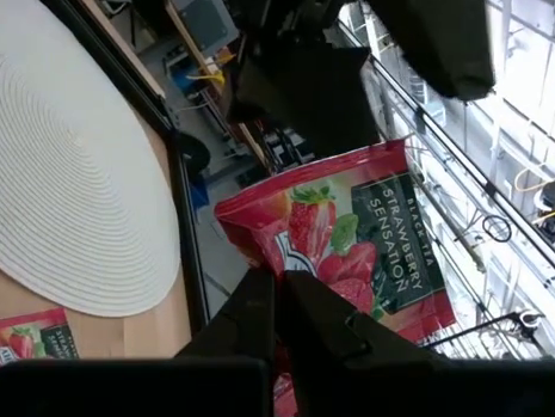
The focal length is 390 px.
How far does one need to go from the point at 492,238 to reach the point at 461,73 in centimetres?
481.2

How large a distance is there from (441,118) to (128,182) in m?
5.040

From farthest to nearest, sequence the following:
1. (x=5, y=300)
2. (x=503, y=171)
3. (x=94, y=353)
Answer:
(x=503, y=171) > (x=94, y=353) > (x=5, y=300)

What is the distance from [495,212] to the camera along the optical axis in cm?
430.7

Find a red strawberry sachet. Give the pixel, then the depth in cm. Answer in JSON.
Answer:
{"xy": [356, 251], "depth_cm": 12.3}

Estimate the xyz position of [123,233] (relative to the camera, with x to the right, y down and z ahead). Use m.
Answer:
(-0.152, 0.025, 0.366)

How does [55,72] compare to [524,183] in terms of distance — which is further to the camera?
[524,183]

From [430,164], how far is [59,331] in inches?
208.84

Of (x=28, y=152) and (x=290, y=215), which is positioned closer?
(x=290, y=215)

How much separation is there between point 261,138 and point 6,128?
101.67 inches

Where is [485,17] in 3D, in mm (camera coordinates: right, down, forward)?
(53, -49, 104)

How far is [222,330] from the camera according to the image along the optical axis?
66 millimetres

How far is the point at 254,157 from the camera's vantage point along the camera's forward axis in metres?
3.064

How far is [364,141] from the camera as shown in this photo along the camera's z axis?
0.492 feet

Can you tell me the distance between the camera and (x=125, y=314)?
0.312 m

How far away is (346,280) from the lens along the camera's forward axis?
0.120 meters

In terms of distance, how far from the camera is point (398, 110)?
17.374 ft

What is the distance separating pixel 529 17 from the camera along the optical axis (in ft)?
11.906
